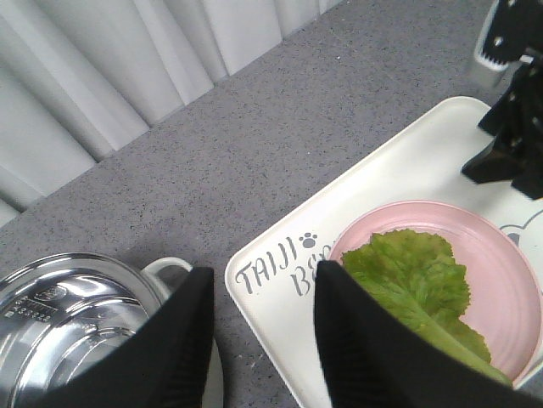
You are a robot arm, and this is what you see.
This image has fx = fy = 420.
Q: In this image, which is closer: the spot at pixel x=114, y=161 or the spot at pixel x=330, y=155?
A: The spot at pixel x=330, y=155.
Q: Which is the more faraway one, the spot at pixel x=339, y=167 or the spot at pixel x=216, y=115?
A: The more distant is the spot at pixel x=216, y=115.
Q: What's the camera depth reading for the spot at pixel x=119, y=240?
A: Roughly 56.0 centimetres.
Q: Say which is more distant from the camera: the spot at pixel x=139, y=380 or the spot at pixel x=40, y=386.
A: That's the spot at pixel x=40, y=386.
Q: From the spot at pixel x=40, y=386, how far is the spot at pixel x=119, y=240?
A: Estimated: 18.7 centimetres.
